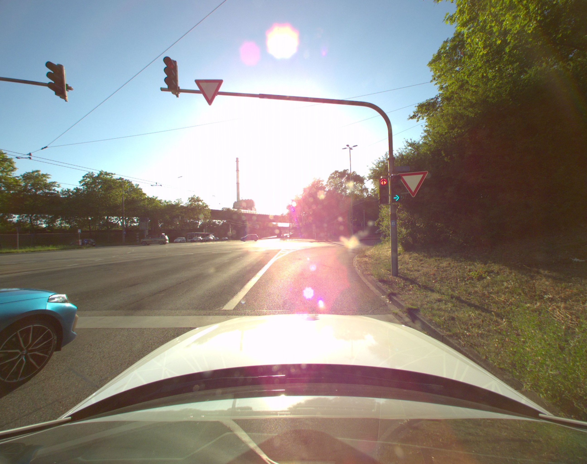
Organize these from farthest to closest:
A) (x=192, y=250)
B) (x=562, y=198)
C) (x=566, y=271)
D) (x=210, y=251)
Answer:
(x=192, y=250)
(x=210, y=251)
(x=562, y=198)
(x=566, y=271)

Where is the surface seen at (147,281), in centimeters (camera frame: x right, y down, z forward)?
(-486, 164, 714)

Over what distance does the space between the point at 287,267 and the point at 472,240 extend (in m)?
6.65

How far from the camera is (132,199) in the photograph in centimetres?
5737

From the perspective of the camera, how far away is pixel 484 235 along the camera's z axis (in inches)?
249

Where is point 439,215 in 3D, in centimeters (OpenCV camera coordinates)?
(546, -56, 844)

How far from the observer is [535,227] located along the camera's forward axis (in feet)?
19.0

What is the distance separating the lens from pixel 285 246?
906 inches

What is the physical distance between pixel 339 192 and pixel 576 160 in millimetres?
67581

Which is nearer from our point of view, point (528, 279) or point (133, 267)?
point (528, 279)

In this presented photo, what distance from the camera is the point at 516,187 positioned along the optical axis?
6.88 meters

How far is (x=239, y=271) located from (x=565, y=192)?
32.7ft

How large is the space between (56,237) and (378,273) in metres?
91.1

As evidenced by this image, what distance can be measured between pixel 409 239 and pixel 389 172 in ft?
18.1

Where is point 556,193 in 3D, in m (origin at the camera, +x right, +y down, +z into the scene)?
(7.43, -1.06, 6.30)

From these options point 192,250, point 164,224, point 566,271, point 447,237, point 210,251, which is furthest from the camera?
point 164,224

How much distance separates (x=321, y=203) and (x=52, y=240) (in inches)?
3061

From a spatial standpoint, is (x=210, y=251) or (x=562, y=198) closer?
(x=562, y=198)

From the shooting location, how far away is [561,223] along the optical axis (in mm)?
5807

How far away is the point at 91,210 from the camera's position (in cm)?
5517

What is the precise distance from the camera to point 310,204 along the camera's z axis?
75.9 metres

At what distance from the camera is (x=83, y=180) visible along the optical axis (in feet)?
180

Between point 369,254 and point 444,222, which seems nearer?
point 444,222
